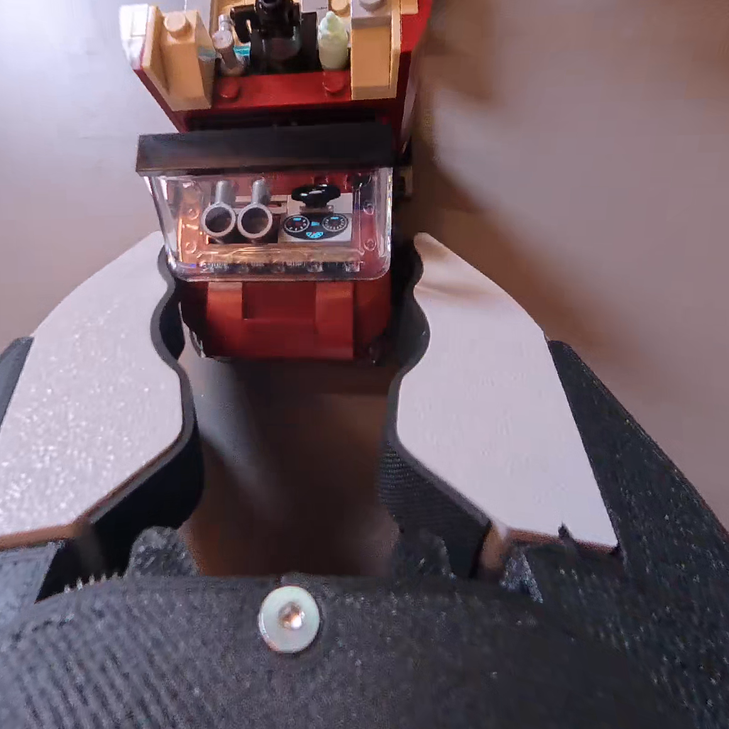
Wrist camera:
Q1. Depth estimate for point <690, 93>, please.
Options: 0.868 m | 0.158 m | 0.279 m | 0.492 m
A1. 0.158 m

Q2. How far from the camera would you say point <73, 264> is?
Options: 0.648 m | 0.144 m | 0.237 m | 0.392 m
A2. 0.144 m

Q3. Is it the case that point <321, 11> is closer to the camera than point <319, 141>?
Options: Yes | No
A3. No

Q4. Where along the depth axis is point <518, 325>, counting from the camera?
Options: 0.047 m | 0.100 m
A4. 0.100 m

